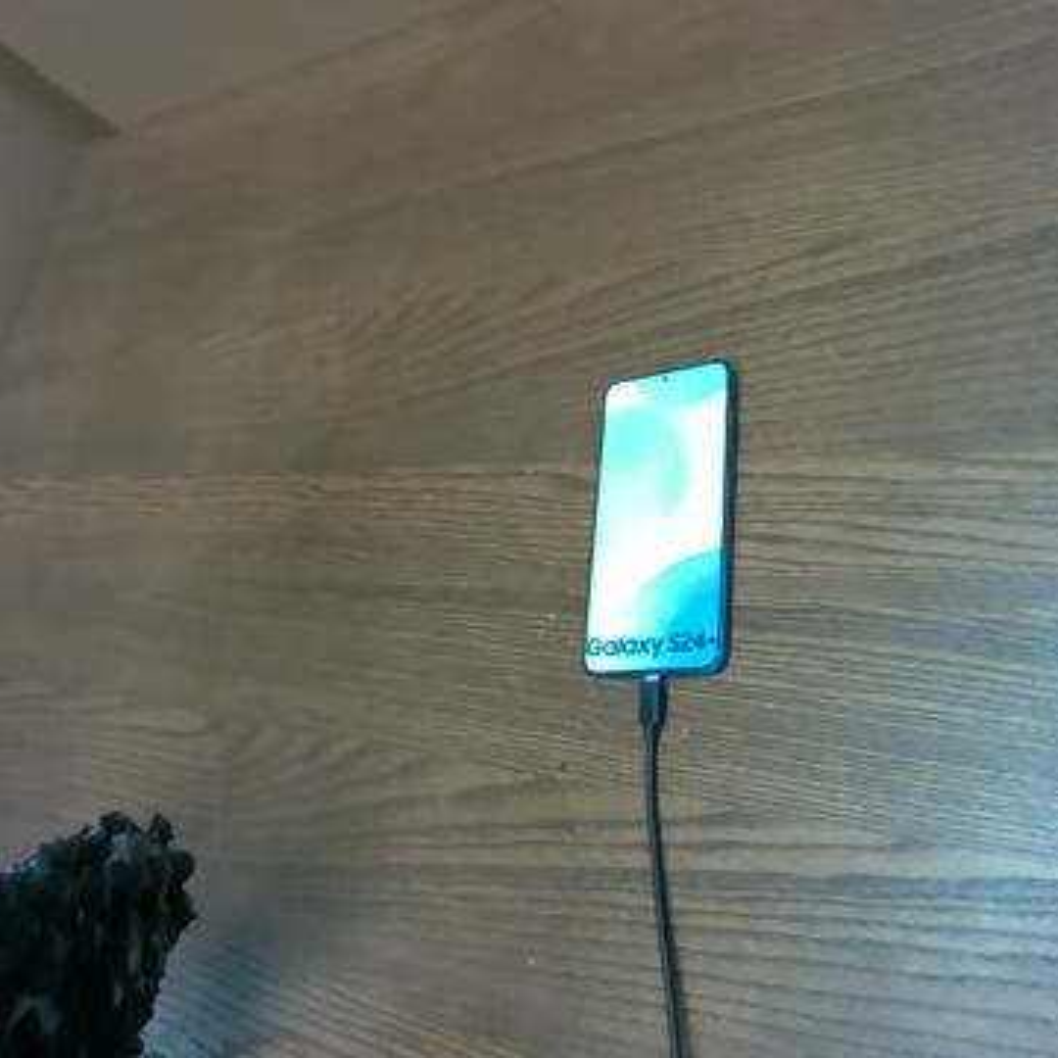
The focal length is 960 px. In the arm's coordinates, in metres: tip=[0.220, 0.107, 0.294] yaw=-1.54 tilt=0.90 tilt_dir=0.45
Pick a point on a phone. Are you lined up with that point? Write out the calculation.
Phone: pixel (665, 451)
Going straight down, the gripper lands at: (1033, 885)
Offset right in the picture: about -0.149 m
Offset up in the picture: about 0.207 m
Picture right, in the arm's axes = (cos(yaw), sin(yaw)) = (cos(-1.54), sin(-1.54)) = (0.031, -1.000)
Picture up, in the arm's axes = (-sin(yaw), cos(yaw)) = (1.000, 0.031)
Move = offset right * picture right + offset up * picture up = -0.149 * (0.031, -1.000) + 0.207 * (1.000, 0.031) = (0.202, 0.155) m
New position = tip + move = (0.220, 0.107) + (0.202, 0.155) = (0.422, 0.262) m
Length of the move = sqrt(0.202^2 + 0.155^2) = 0.255 m
Lined up (within 0.02 m)? 0.255 >= 0.02, so no
